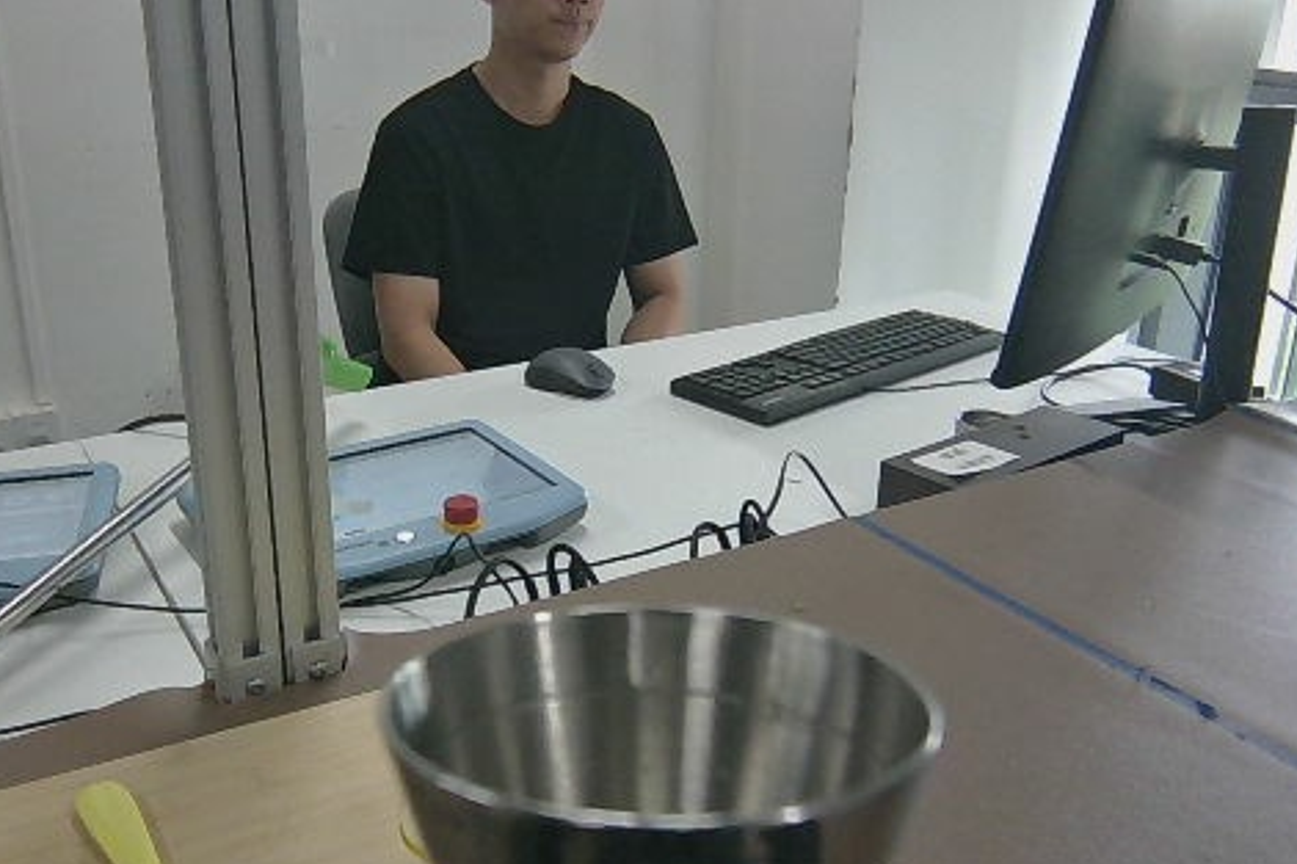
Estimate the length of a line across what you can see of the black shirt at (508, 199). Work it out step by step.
Physical span: about 40.3 cm
Edge pixels: (397, 109), (615, 287)
Span in pixels = sqrt((615 - 397)^2 + (287 - 109)^2) = 281 px
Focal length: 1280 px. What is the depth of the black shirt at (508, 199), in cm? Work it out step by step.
Depth = focal length * physical span / span in pixels = 1280 * 40.3 / 281 = 183.6 cm
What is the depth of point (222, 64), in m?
0.546
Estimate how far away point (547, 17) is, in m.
1.683
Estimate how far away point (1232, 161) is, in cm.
108.5
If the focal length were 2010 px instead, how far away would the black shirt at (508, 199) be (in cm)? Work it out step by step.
Depth = focal length * physical span / span in pixels = 2010 * 40.3 / 281 = 288.3 cm
